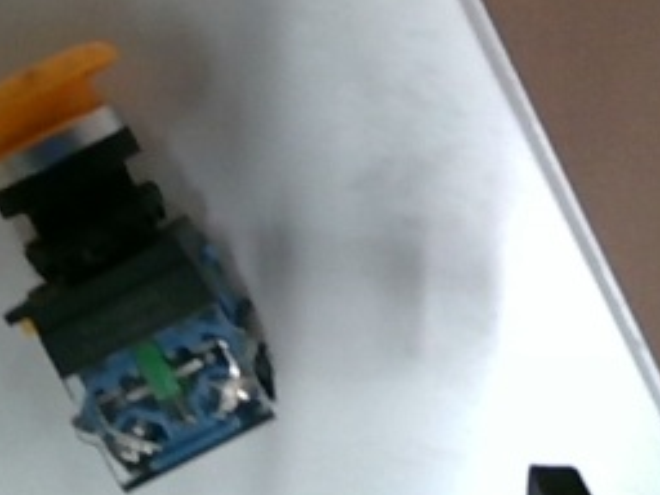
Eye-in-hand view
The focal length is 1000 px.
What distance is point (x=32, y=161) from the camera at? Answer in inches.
It's roughly 7.2 in from the lens.
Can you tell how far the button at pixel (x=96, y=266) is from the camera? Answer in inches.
About 7.4 in.
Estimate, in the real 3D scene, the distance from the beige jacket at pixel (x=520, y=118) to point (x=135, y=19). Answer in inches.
No beige jacket in view, so I can't say.
